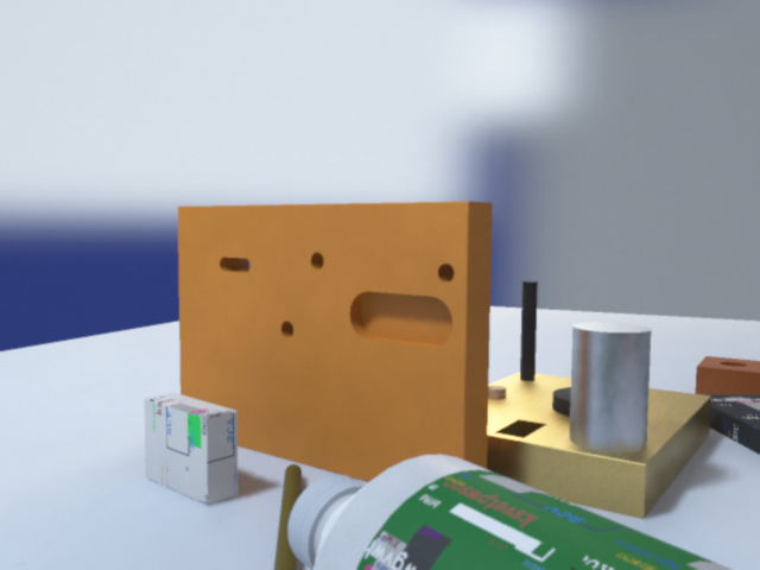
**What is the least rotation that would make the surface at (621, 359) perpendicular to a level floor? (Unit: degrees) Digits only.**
0

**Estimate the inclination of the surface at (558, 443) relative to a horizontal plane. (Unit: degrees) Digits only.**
2

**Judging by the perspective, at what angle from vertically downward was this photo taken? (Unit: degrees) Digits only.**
85

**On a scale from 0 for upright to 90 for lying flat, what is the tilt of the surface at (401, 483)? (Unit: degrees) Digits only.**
68

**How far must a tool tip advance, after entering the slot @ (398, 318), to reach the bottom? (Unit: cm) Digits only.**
1

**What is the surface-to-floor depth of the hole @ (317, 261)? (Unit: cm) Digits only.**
1

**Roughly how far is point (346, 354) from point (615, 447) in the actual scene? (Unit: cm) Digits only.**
14

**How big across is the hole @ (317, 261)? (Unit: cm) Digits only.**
1

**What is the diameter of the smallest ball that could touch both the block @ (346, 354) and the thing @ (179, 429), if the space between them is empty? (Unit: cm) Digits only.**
5

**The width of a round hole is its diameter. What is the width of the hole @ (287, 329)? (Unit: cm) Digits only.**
1

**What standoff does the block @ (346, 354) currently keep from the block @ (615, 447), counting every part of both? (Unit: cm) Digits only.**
1

